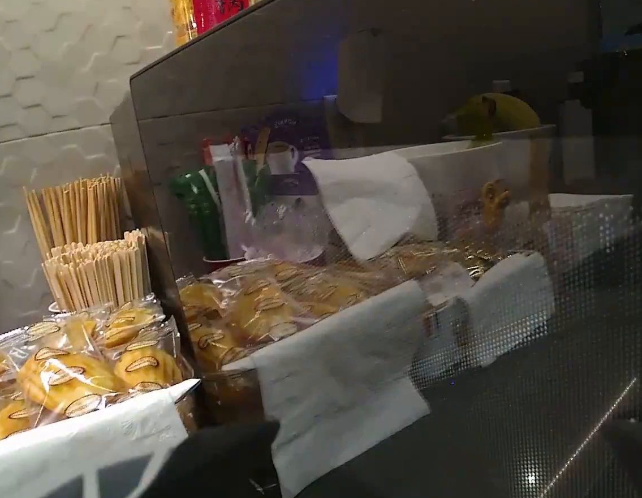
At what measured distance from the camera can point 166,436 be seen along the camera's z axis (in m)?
0.350

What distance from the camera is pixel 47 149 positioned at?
2.222ft

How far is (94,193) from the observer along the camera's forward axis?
660 millimetres

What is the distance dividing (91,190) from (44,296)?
145mm

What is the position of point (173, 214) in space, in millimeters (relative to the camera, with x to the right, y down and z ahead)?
(-88, -21, 342)

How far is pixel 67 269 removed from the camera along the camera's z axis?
1.738ft

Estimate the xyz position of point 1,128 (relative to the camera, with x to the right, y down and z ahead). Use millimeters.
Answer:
(-369, -138, 656)

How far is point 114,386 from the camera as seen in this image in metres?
0.389

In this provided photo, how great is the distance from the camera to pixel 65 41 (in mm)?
668

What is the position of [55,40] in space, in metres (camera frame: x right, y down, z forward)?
(-0.312, -0.241, 0.663)

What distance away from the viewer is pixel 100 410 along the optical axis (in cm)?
36.0

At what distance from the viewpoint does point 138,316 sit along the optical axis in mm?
483

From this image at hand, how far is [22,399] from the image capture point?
387 millimetres
